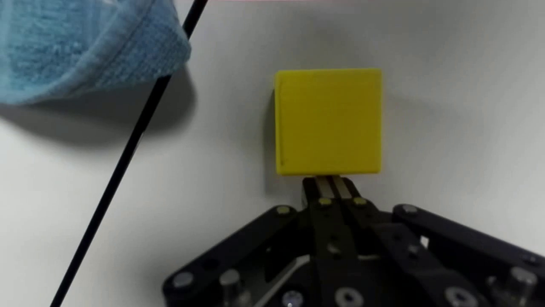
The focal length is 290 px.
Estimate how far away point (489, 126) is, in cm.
18.3
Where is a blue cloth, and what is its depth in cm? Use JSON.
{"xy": [101, 49], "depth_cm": 11.0}
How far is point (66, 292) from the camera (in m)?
0.20
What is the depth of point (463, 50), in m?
0.18
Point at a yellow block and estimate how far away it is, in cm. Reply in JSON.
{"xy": [328, 111], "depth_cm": 14.3}
